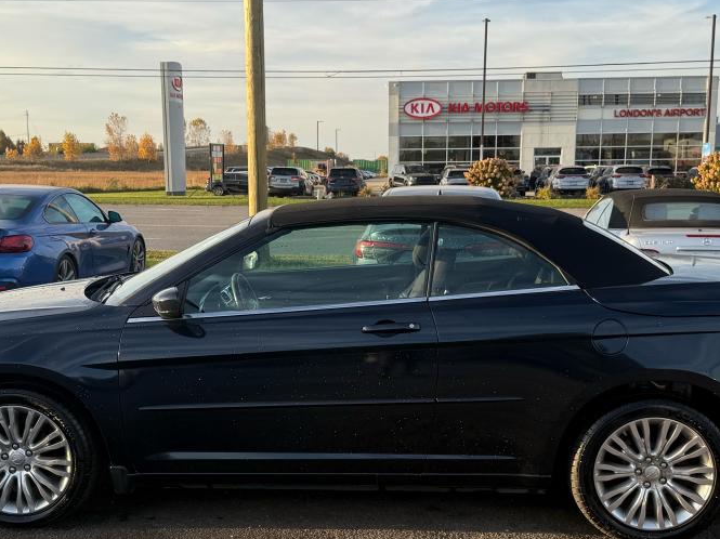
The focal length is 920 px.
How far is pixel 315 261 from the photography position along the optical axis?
4.47 metres

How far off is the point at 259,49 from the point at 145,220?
17.2m

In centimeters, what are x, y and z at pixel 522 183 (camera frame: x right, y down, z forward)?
(787, -413, 4474)

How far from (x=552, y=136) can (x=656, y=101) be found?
7.62m

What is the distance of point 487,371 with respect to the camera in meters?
4.13

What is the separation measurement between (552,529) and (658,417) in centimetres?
75

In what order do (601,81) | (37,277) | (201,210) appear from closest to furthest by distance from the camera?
(37,277)
(201,210)
(601,81)

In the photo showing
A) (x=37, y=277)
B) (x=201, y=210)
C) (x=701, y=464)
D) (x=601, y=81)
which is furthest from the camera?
(x=601, y=81)

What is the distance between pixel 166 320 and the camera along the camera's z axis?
4.28 metres

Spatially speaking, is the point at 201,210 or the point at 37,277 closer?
the point at 37,277

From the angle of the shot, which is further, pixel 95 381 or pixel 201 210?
pixel 201 210

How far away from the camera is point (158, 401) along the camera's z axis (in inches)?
166

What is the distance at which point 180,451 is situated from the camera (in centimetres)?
427

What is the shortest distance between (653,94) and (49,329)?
66.6 metres

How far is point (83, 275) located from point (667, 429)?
8384mm

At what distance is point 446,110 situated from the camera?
218 feet

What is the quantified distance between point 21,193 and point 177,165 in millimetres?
36778

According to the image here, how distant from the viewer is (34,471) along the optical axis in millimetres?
4330

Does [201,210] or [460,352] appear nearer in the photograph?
[460,352]

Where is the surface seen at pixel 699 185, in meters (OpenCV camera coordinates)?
(12.44, -3.04, 33.76)

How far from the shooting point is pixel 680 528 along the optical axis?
411 cm

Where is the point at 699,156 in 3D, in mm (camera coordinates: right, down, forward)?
(23782, -7852, 64697)

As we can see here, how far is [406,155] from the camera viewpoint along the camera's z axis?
67496mm
